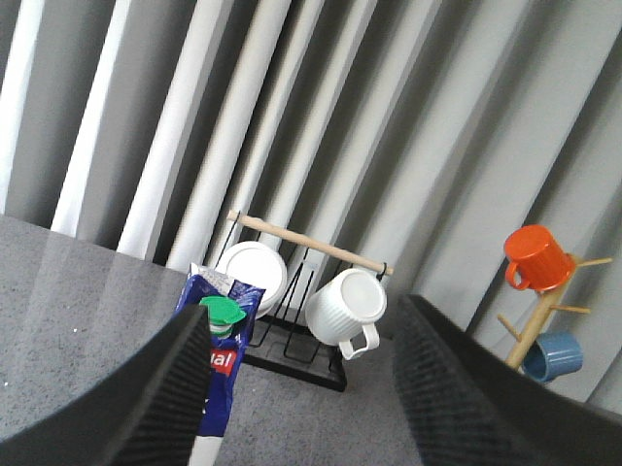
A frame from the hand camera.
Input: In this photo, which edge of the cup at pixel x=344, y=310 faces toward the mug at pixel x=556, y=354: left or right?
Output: right
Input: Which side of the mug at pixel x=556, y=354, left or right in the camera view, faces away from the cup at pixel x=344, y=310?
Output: right
